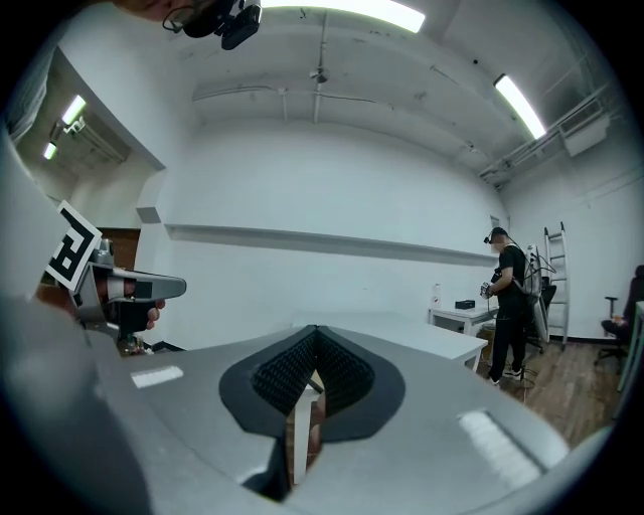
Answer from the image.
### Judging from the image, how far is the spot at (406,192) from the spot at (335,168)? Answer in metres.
0.85

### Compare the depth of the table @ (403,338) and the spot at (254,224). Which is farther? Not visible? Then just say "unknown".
spot at (254,224)

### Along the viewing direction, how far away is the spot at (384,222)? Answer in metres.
1.45

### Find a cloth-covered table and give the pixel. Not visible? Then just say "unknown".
unknown

